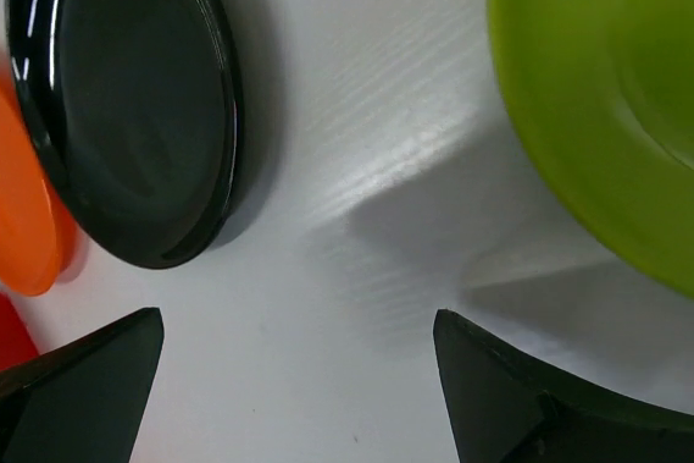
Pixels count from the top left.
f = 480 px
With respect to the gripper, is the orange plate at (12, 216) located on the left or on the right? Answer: left
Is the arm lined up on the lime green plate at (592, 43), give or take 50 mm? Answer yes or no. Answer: No
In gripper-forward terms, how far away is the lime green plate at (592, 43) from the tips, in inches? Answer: 1.1
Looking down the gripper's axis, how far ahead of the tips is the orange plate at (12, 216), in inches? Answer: 5.8
